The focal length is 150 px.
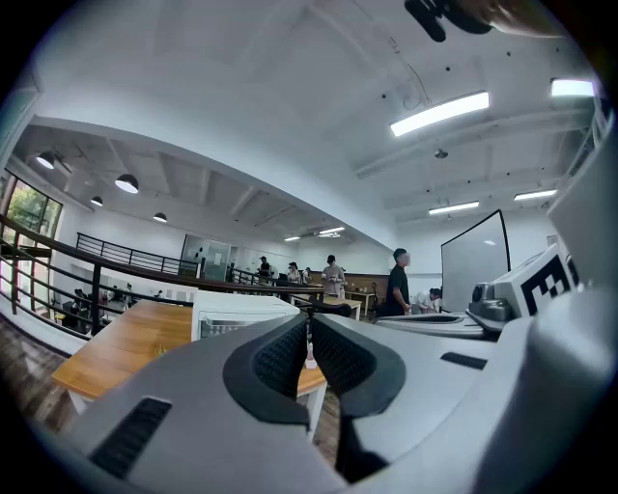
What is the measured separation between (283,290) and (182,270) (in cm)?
518.2

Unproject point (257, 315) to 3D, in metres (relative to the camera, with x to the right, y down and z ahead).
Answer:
(-0.185, 0.258, 0.484)

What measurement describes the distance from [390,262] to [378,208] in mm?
1981

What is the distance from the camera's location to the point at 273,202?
4342 millimetres

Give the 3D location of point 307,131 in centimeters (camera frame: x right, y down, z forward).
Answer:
(-1.1, -187.0, 206.5)

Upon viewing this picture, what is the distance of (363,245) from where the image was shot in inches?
206.11

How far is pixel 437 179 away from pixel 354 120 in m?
2.564

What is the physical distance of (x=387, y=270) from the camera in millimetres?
4485

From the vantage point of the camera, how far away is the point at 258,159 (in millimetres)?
1462

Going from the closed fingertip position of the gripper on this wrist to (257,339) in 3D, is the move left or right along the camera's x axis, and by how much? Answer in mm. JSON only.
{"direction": "left", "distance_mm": 35}

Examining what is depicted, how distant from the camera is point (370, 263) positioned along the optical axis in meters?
4.915

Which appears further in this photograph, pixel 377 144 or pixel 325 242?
pixel 325 242

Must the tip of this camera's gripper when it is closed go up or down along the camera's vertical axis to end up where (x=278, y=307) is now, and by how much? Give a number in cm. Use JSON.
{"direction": "down", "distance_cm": 21.1}

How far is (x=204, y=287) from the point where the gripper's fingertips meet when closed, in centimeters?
129.5

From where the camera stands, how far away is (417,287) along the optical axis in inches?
148.13

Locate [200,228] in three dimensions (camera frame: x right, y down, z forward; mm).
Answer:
(-4039, -605, 4729)

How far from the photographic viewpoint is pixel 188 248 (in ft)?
15.776

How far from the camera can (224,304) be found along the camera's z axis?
46.0 centimetres

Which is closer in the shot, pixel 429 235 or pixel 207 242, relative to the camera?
pixel 429 235

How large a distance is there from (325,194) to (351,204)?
0.734 meters

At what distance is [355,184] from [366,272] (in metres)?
3.203

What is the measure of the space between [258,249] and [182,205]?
11.055 ft

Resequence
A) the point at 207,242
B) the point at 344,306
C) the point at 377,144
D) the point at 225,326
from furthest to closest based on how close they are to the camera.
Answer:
the point at 207,242 > the point at 377,144 > the point at 344,306 > the point at 225,326

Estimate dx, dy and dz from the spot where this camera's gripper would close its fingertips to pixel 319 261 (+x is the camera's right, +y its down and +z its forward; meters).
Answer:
(0.438, 0.672, 5.814)

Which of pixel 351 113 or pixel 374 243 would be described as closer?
pixel 351 113

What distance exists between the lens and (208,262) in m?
5.243

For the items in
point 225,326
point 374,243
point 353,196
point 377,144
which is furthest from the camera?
point 374,243
